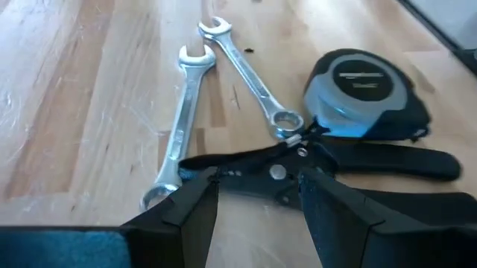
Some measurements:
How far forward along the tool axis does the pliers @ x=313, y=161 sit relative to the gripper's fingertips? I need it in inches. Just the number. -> 1
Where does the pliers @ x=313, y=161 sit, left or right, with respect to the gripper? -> right
